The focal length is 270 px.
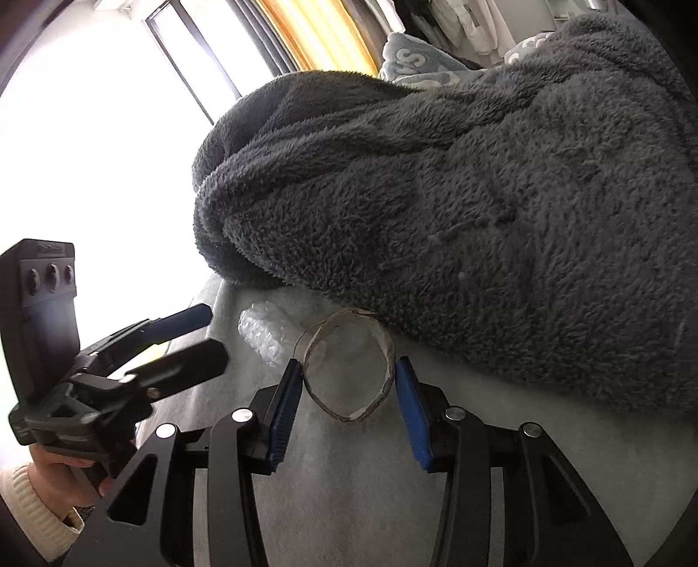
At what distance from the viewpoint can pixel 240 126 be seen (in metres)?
0.203

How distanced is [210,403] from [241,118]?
0.824 ft

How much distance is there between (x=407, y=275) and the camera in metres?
0.112

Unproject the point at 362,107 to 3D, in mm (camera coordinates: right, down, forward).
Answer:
(12, -160, 189)

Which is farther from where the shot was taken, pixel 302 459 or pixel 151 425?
pixel 151 425

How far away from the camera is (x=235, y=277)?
0.229 metres

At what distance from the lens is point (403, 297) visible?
115 mm

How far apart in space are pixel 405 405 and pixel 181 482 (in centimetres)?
8.5

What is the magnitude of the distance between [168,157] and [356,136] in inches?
70.22

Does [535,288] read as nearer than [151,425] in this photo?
Yes

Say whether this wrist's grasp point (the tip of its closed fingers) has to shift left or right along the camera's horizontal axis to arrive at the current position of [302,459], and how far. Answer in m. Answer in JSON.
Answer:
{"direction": "left", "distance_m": 0.026}

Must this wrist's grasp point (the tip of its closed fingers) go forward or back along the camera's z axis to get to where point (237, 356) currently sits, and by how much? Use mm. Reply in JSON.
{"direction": "forward", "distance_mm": 65}

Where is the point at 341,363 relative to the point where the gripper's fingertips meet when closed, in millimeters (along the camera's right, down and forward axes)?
(-5, 5, 27)

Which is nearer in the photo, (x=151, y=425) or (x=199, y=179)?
(x=151, y=425)

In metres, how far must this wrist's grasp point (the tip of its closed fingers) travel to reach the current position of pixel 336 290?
0.039

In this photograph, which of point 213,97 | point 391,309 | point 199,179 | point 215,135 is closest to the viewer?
point 391,309

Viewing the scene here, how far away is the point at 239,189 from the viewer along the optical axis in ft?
0.470

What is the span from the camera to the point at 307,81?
19.3 cm

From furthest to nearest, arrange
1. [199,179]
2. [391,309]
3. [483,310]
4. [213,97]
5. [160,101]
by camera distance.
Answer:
[213,97]
[160,101]
[199,179]
[391,309]
[483,310]

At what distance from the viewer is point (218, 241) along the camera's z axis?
0.191 m

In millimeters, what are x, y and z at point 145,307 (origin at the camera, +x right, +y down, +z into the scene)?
(-958, 65, 1001)

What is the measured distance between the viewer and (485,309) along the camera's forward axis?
9.4 cm

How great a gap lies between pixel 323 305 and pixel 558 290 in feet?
0.512

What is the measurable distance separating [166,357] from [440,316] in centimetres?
12.2

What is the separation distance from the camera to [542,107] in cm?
8.5

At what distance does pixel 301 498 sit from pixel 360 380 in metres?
0.074

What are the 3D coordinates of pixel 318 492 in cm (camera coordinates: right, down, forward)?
(-1.5, 9.8, 10.5)
